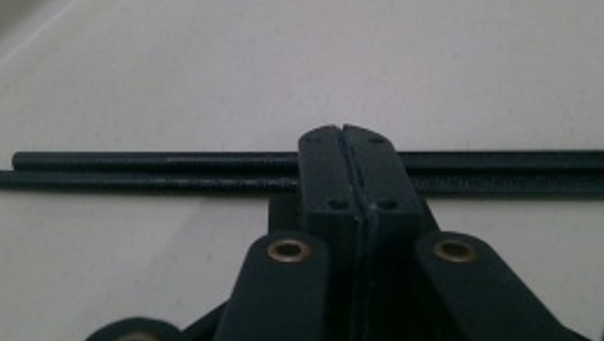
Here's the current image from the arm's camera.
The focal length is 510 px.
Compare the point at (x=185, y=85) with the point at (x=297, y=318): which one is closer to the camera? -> point at (x=297, y=318)
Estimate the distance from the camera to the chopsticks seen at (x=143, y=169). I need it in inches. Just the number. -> 4.5
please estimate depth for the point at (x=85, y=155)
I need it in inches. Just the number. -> 4.5
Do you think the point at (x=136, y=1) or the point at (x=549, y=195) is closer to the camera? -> point at (x=549, y=195)
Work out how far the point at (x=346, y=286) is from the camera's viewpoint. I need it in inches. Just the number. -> 2.9
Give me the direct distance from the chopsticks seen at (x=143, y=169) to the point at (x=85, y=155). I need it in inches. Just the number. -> 0.6
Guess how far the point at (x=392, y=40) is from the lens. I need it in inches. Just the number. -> 5.4
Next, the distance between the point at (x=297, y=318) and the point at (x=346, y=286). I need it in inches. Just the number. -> 0.8
